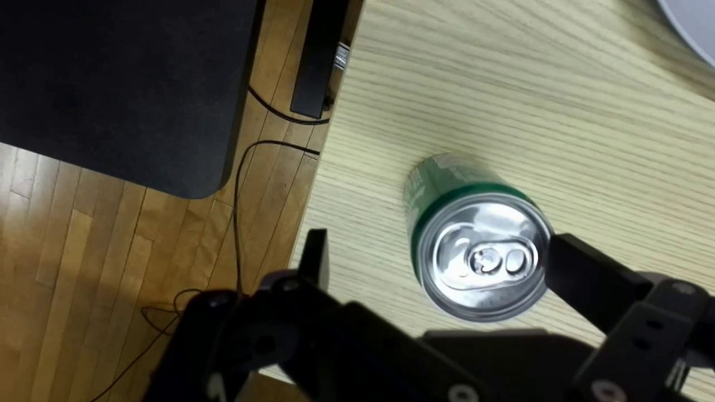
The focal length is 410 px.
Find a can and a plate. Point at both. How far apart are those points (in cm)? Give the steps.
Can: pixel (478, 239), depth ≈ 16.0 cm
Plate: pixel (698, 19), depth ≈ 22.0 cm
Gap across the image ≈ 17.6 cm
Depth gap = 22.0 - 16.0 = 6.0 cm
Total distance = √(gap across the image² + depth gap²) = √(17.6² + 6.0²) = 18.6 cm
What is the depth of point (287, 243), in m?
1.09
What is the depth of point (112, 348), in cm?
121.3
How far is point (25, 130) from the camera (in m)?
0.25
